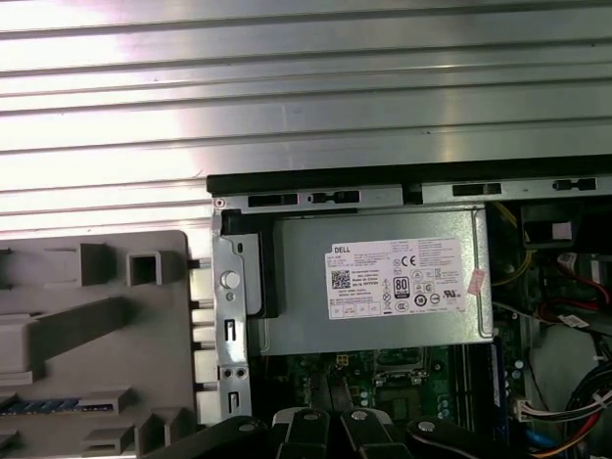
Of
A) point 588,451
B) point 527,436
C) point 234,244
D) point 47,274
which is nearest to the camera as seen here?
point 234,244

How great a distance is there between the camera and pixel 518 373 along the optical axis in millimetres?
347

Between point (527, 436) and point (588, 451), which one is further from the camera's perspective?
point (527, 436)

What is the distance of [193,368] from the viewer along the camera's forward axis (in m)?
0.370

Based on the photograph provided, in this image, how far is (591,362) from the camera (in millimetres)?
364

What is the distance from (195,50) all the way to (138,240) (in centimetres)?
19.8

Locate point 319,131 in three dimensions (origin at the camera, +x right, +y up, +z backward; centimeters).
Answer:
(1.4, 9.7, -38.5)

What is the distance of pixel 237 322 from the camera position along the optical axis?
0.670 ft

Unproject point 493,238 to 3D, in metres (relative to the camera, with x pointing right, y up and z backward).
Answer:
(0.180, -0.009, -0.370)

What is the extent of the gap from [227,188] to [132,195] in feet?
0.709

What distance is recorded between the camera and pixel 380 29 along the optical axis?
0.390 metres

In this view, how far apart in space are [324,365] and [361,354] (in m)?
0.036

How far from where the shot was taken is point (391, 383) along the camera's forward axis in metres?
0.351

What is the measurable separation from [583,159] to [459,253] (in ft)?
0.276

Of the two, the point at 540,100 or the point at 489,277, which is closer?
the point at 489,277

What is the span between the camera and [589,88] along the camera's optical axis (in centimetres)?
38.7

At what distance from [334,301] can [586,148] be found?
13.16 inches

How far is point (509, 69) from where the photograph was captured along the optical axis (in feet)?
1.273

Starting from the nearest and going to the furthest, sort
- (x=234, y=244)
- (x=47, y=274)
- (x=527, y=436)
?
(x=234, y=244)
(x=527, y=436)
(x=47, y=274)

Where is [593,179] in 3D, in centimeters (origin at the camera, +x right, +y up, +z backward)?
(15.9, 2.8, -21.2)

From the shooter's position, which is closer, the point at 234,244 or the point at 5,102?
the point at 234,244

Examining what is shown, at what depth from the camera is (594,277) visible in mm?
366

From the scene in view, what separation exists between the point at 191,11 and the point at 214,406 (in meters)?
0.393
